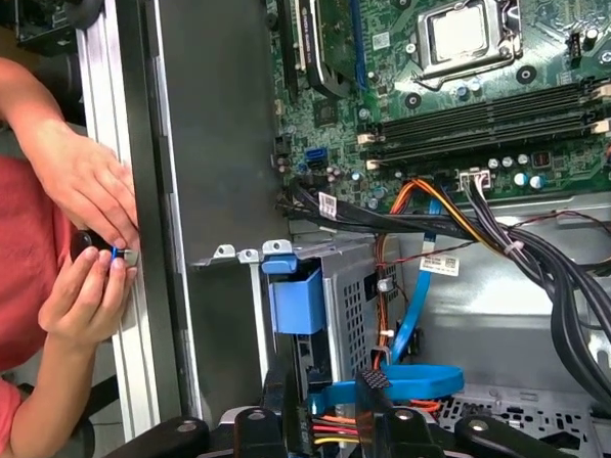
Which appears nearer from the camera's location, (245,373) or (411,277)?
(245,373)

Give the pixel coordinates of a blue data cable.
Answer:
[422, 382]

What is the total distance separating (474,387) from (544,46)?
24.9cm

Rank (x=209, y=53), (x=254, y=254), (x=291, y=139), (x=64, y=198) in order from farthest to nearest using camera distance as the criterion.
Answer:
1. (x=64, y=198)
2. (x=291, y=139)
3. (x=209, y=53)
4. (x=254, y=254)

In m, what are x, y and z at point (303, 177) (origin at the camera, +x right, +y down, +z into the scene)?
(-0.002, -0.040, 0.315)

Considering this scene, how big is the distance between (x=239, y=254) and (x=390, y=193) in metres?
0.150

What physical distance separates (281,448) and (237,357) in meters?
0.198

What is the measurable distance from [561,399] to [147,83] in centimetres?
34.1

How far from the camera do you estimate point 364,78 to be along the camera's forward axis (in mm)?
320

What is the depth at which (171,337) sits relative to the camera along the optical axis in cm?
22.2

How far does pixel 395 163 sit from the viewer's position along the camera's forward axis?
295 millimetres

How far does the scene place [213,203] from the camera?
0.261 m

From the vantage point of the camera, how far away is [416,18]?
0.993 feet

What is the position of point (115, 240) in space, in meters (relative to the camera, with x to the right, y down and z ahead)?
(-0.217, 0.013, 0.457)

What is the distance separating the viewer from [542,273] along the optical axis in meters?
0.222

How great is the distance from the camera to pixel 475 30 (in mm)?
281

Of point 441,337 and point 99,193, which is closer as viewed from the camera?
point 441,337

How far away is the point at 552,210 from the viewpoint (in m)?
0.275
